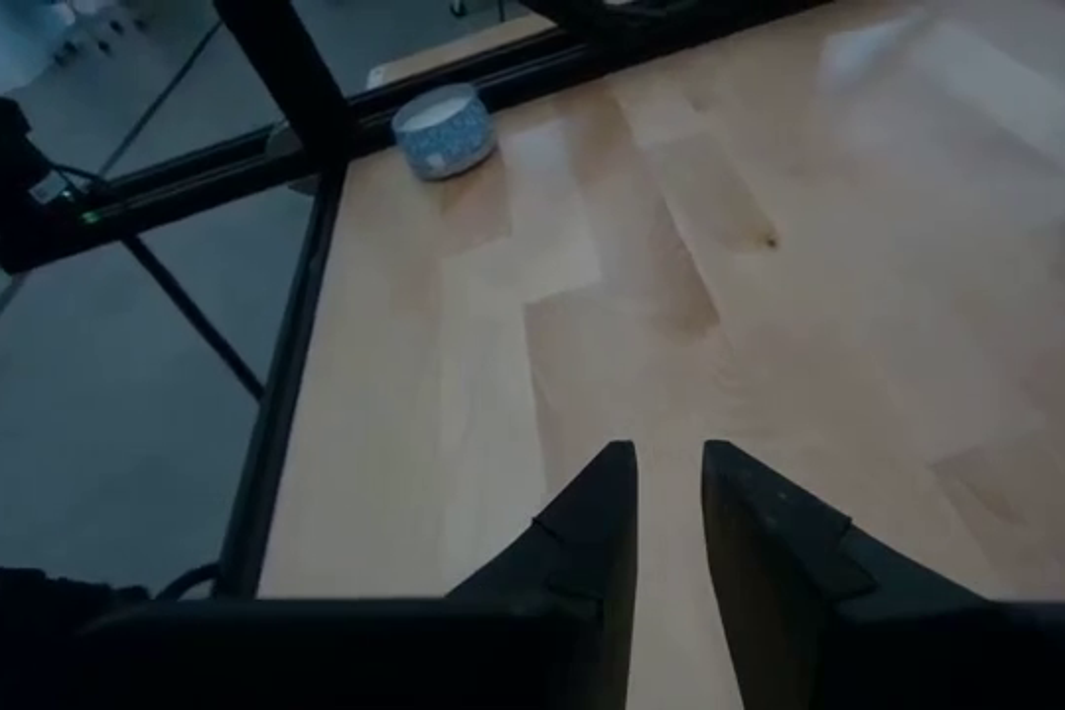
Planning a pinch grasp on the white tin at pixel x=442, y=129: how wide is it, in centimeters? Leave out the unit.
6.2
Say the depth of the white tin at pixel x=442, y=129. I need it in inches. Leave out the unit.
16.0
